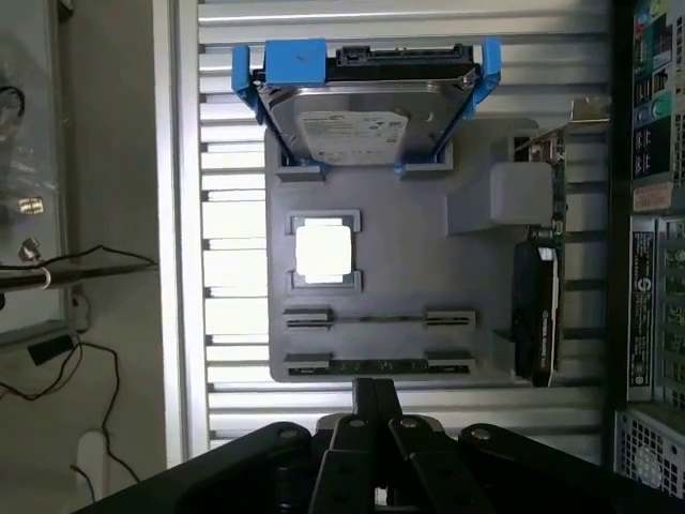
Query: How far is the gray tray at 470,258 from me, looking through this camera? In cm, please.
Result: 33.3 centimeters.
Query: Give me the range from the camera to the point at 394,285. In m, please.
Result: 0.335 meters.
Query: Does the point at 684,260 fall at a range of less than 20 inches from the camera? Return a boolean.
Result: True
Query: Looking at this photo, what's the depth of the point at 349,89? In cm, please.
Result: 19.0 centimeters.
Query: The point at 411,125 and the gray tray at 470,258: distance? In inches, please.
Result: 5.4 inches.
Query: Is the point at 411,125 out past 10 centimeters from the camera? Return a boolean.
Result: True
